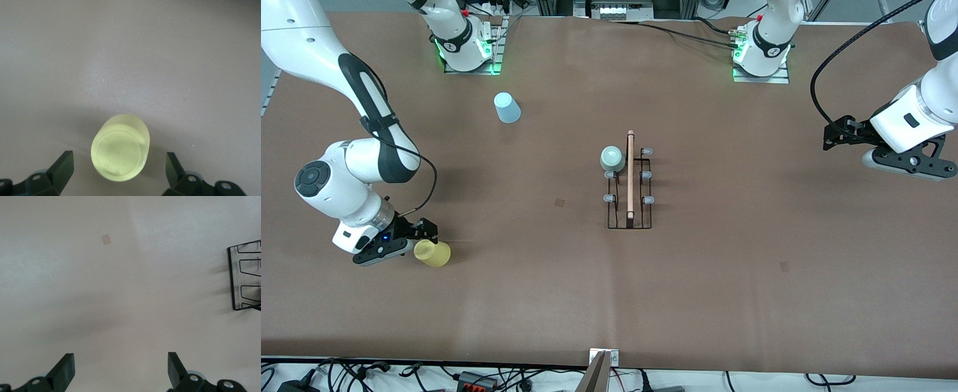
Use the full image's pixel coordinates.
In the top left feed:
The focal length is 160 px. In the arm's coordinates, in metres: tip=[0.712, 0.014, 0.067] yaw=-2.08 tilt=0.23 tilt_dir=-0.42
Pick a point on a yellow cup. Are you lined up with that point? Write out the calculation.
Yellow cup: pixel (121, 153)
Where the gripper would land: (121, 156)
Error right in the image ≈ 0.002 m
Error up in the image ≈ 0.007 m
Image right, in the arm's axes = (cos(yaw), sin(yaw)) = (cos(-2.08), sin(-2.08)) = (-0.487, -0.873)
Image up, in the arm's axes = (-sin(yaw), cos(yaw)) = (0.873, -0.487)
Move = error right · image right + error up · image up = 0.002 · (-0.487, -0.873) + 0.007 · (0.873, -0.487) = (0.005, -0.005) m
Target = tip + move = (0.712, 0.014) + (0.005, -0.005) = (0.717, 0.009) m
Length of the move = √(0.005² + (-0.005)²) = 0.007 m
Lined up (within 0.02 m)? 0.007 < 0.02, so yes
